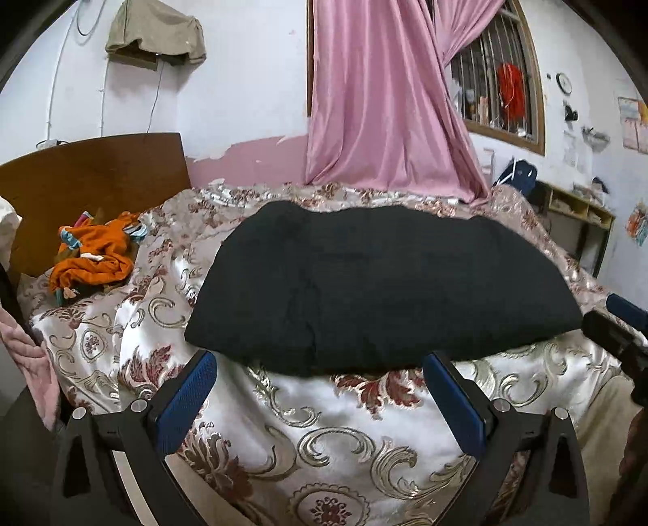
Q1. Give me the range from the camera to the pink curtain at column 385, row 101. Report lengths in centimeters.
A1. 112.4 centimeters

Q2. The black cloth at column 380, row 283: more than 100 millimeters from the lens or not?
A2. Yes

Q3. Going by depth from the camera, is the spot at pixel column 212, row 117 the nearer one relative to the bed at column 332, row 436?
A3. No

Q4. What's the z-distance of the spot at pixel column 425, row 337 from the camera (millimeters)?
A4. 223 millimeters

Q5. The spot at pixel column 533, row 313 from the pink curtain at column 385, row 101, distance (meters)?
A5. 1.415 meters

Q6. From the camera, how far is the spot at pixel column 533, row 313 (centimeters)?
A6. 21.4 centimeters

